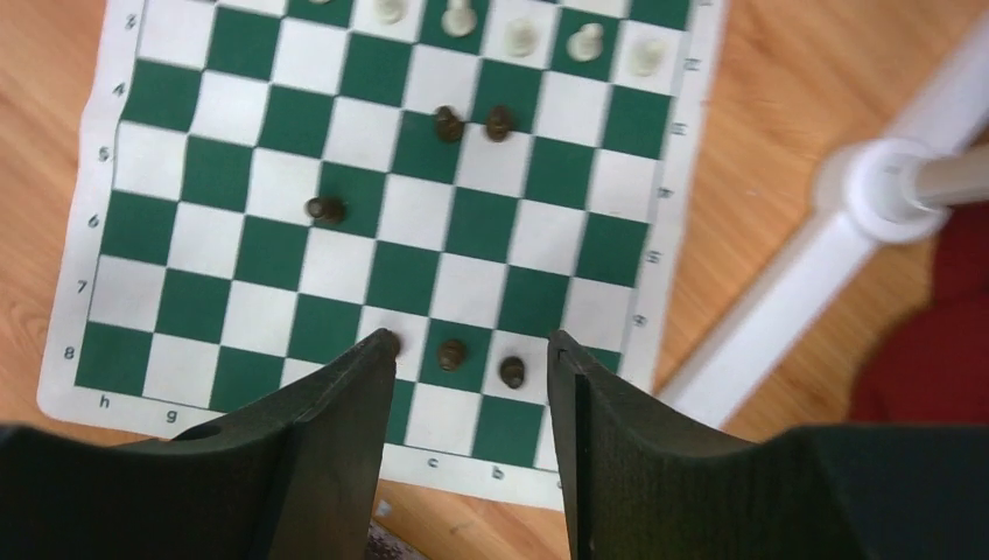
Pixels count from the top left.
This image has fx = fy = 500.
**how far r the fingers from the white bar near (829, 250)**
0.224 m

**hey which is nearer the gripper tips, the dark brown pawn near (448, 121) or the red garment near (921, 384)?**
the dark brown pawn

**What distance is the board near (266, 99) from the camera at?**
0.274 m

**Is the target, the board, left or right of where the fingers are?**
left

